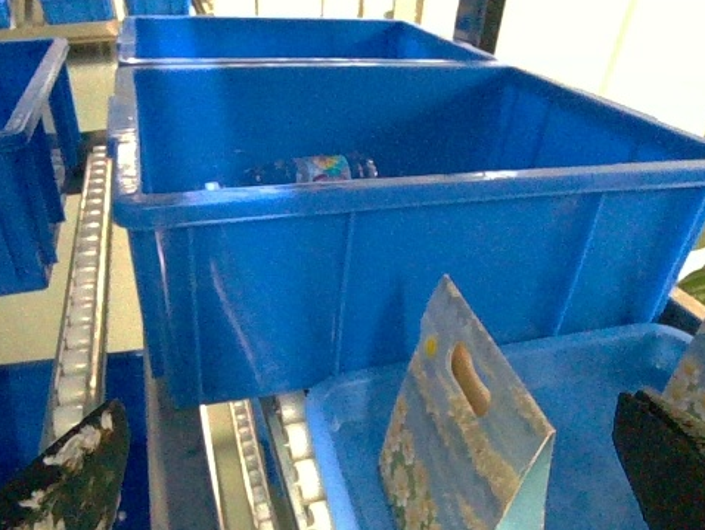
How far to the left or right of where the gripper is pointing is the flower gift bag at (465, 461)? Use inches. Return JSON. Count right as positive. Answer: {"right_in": 2.3}
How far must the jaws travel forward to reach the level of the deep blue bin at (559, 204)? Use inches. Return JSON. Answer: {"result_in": 12.0}
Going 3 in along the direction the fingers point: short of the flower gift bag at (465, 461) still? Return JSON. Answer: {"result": true}
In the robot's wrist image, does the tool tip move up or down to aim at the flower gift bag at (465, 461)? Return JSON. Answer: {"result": "down"}
